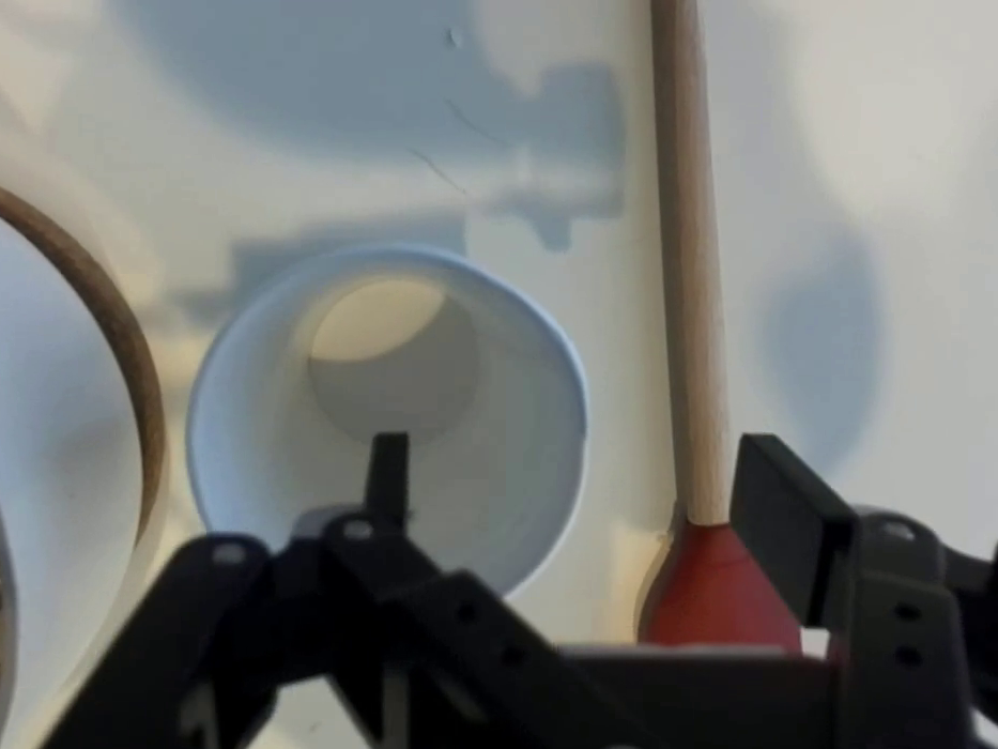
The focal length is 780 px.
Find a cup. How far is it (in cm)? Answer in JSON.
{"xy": [384, 344], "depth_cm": 27.8}
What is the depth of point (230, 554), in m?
0.11
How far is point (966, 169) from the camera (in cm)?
27.3
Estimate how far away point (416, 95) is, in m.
0.26
